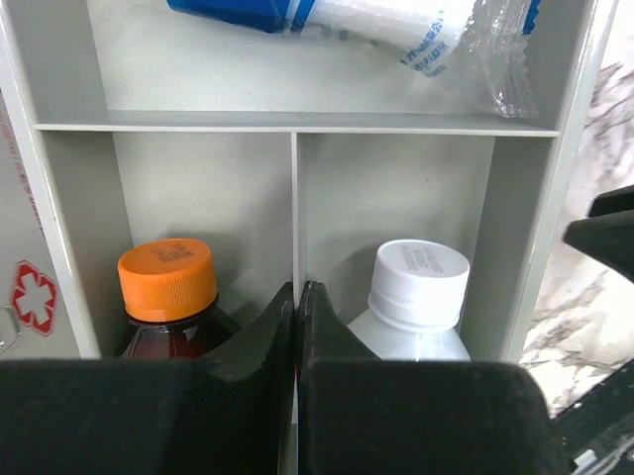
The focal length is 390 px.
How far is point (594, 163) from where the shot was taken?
0.275m

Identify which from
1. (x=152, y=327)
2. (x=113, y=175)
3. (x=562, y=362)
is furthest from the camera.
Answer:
(x=562, y=362)

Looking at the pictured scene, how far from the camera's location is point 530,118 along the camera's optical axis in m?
0.144

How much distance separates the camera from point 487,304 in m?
0.179

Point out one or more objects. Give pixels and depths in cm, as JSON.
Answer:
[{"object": "tray", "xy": [396, 188], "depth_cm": 18.0}]

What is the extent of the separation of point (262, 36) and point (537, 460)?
16.3 cm

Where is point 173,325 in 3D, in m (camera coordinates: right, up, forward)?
(-0.055, -0.031, 0.144)

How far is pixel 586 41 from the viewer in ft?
0.384

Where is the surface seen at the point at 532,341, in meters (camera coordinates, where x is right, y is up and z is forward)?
(0.165, -0.077, 0.299)

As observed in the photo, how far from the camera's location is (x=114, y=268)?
0.172 m

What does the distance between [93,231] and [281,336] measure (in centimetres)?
10.9

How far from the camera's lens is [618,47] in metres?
0.260

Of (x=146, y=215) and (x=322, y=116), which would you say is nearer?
(x=322, y=116)

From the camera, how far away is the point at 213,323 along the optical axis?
0.155m

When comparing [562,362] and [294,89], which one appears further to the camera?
[562,362]

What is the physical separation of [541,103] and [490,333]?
0.099 metres

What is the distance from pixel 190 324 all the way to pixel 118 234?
6.1 centimetres

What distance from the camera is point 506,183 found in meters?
0.162
